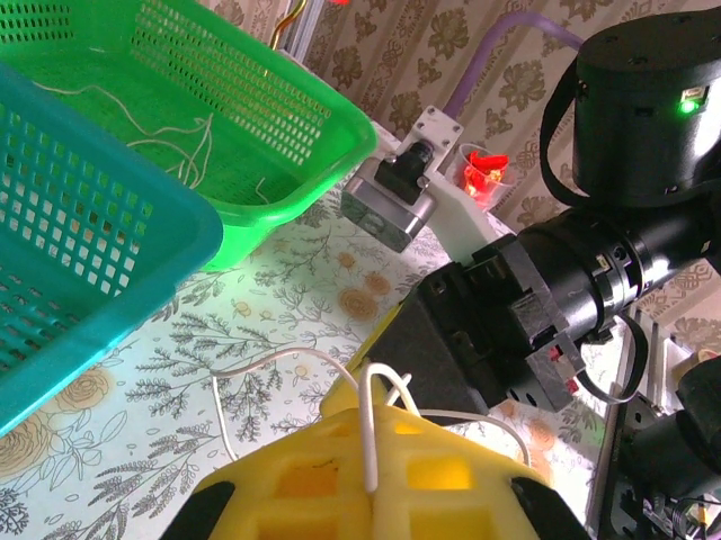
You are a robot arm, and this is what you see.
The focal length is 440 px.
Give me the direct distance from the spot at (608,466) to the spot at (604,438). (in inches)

Somewhere around 1.3 in.

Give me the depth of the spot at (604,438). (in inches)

The depth is 16.8 in.

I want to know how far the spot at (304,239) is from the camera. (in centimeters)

That's 43.5 cm.

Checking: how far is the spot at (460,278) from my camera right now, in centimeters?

19.0 cm.

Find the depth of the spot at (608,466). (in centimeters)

Estimated at 39.8 cm.

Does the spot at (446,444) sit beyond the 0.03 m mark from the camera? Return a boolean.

true

